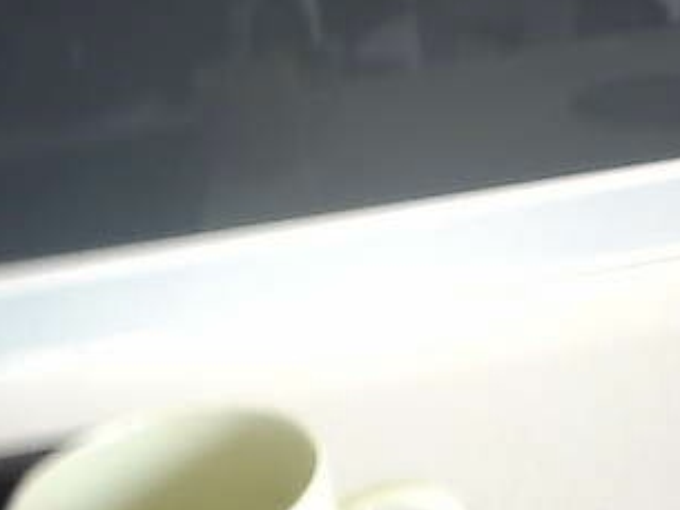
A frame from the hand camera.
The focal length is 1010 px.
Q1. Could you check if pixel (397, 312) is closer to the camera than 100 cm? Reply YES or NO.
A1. YES

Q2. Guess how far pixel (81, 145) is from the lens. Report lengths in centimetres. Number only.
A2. 58.8

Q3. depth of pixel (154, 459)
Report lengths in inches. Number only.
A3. 12.0

